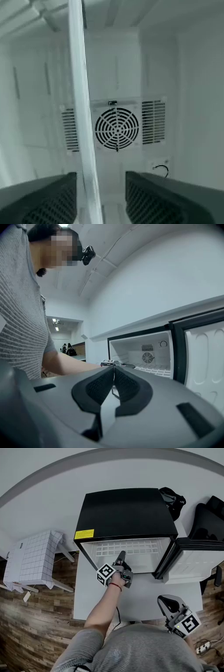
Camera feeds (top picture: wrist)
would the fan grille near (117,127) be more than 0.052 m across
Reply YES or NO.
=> YES
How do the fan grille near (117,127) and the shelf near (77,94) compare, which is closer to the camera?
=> The shelf
